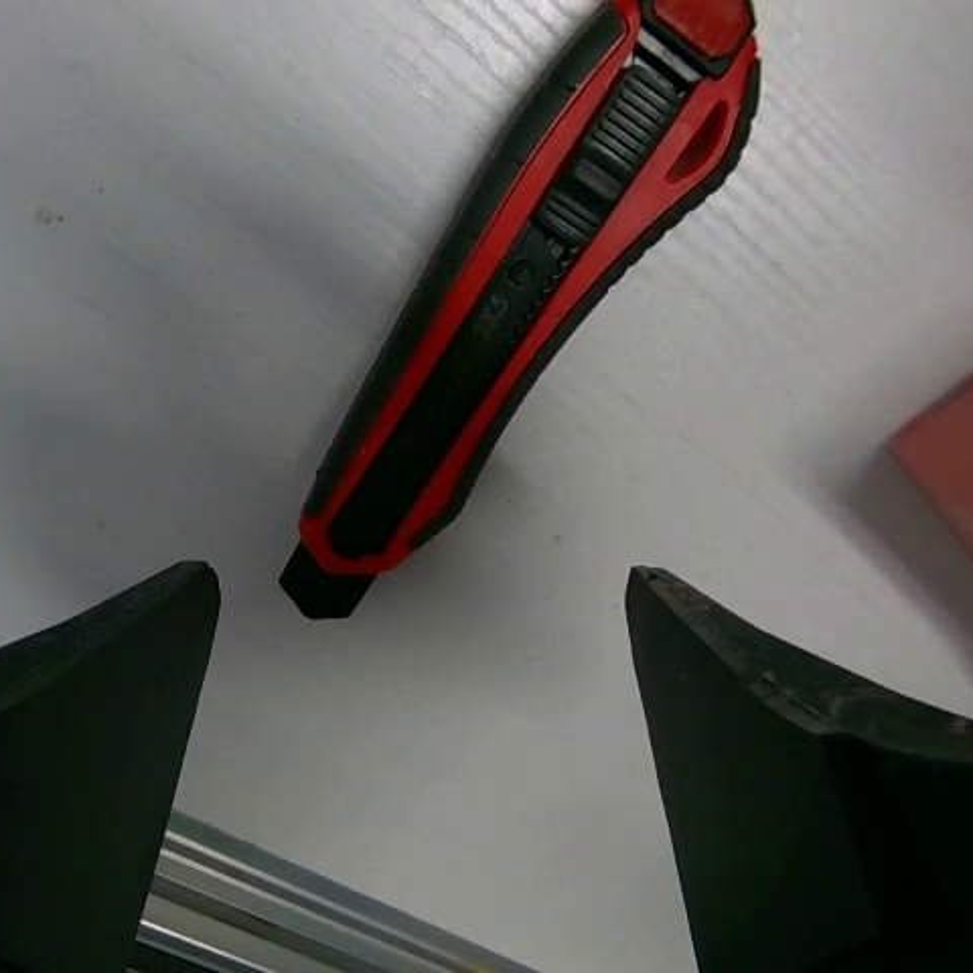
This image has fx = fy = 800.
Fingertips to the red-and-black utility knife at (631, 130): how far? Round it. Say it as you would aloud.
four inches
